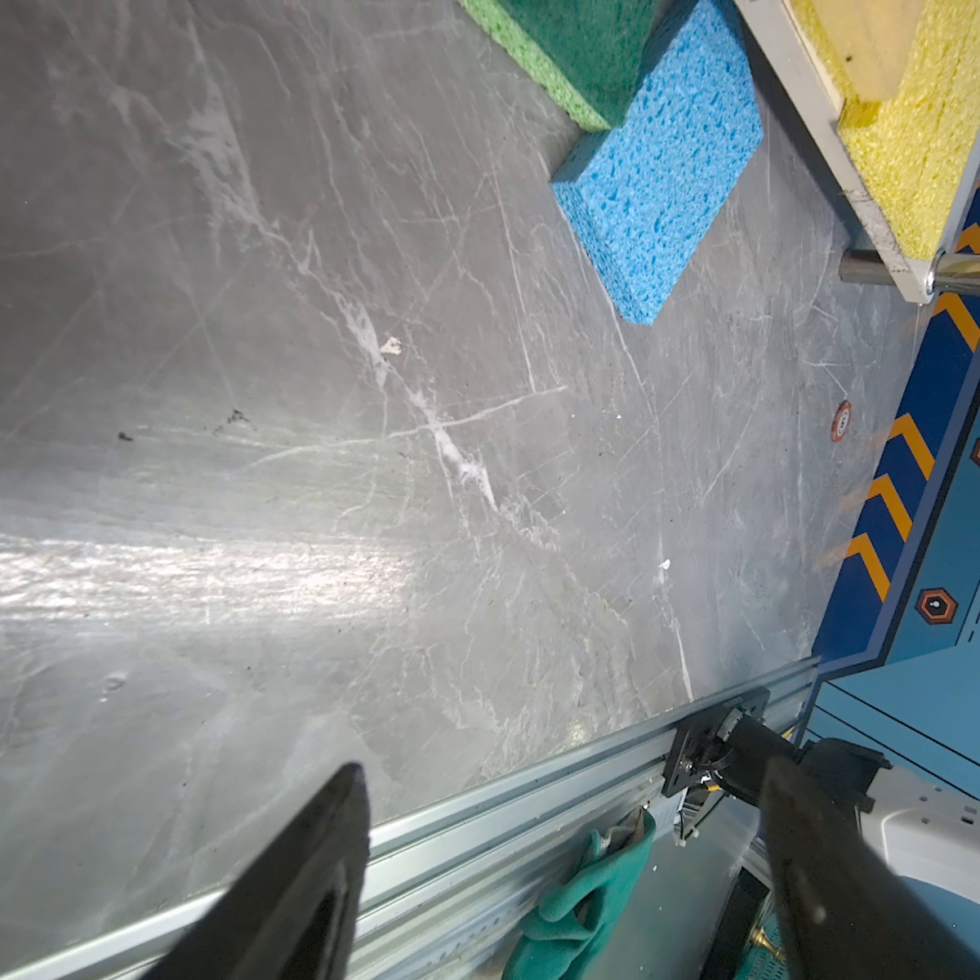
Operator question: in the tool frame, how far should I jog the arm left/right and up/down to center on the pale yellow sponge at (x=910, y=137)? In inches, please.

right 6.6; up 4.2

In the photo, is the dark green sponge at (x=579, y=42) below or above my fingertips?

above

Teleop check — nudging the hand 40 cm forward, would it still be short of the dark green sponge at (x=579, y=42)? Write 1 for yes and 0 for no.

0

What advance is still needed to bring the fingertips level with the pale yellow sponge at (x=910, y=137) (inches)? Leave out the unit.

9.4

